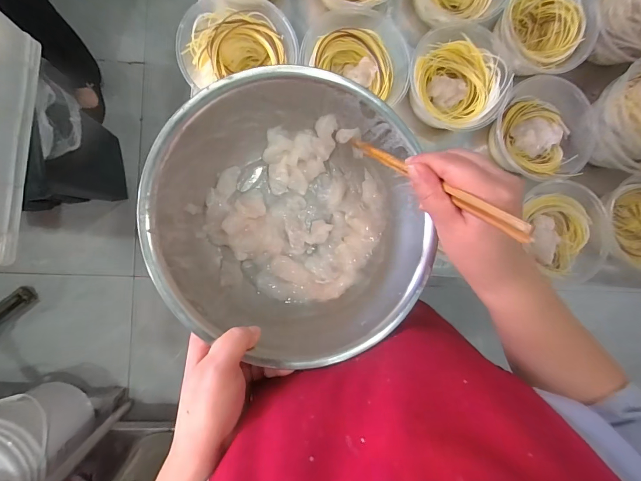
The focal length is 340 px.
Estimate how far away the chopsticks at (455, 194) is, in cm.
29.6
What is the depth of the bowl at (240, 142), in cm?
36.7
